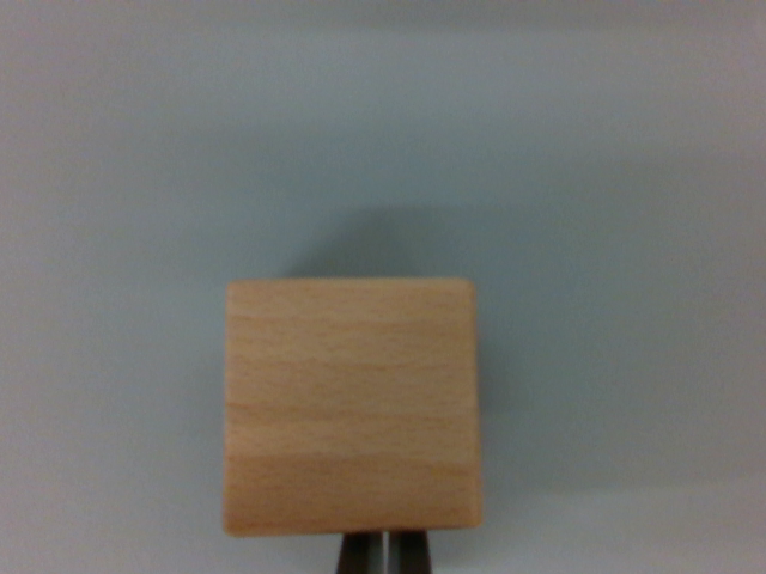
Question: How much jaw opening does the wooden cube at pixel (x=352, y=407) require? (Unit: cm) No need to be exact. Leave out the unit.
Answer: 4

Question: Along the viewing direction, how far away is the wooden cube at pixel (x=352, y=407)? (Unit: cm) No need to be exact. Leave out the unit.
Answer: 11

